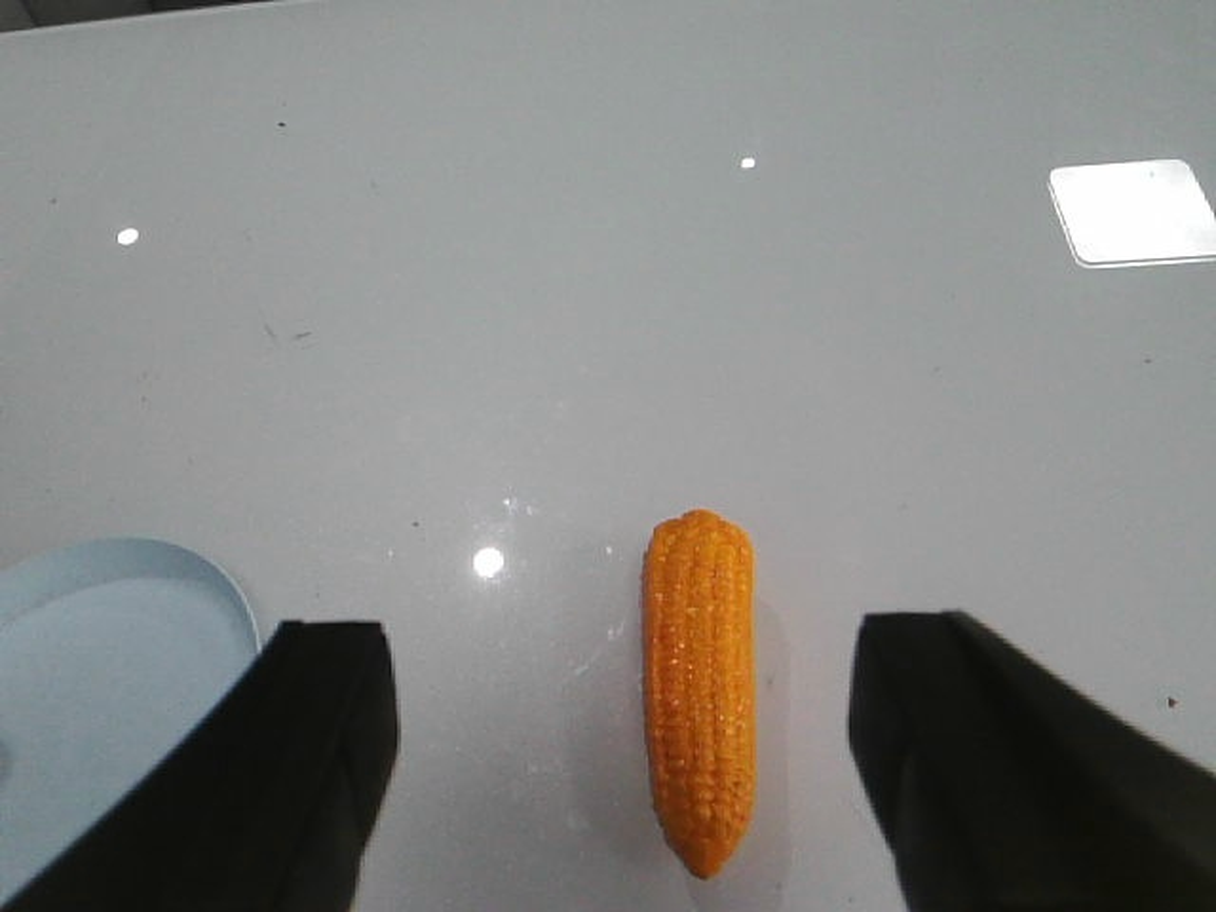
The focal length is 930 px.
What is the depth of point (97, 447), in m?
0.510
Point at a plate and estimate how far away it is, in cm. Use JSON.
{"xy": [128, 635], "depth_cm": 43.5}
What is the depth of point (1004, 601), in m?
0.393
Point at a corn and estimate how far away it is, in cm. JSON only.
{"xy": [698, 559], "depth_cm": 37.3}
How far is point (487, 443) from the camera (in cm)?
47.8
